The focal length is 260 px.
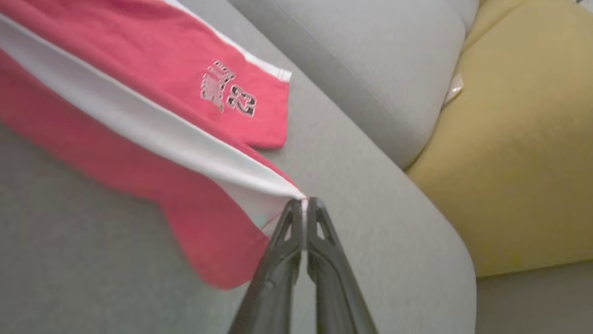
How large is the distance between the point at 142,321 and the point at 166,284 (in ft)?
0.09

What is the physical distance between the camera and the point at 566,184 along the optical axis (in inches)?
15.37

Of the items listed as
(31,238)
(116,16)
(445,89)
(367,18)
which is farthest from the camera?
(445,89)

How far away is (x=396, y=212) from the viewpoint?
1.178 ft

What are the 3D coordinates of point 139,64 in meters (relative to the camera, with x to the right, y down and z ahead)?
(-0.147, -0.096, 0.250)

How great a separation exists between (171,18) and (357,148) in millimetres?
279

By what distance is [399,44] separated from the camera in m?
0.67

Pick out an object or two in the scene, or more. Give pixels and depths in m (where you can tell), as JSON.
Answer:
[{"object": "white-striped leg hem", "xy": [300, 199]}, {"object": "yellow seat", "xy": [543, 132], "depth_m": 0.390}]

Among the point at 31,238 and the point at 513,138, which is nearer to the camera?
the point at 31,238

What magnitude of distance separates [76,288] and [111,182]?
0.08 metres

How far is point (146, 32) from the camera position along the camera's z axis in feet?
0.90

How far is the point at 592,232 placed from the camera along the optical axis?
0.40 m

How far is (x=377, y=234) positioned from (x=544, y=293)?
1.471 feet

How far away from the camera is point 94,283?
0.17m

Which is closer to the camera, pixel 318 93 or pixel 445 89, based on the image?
pixel 318 93

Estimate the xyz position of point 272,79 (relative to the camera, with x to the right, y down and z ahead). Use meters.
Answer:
(-0.031, -0.113, 0.350)

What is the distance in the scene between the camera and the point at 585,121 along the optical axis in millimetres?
353

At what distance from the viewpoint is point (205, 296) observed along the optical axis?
199 mm
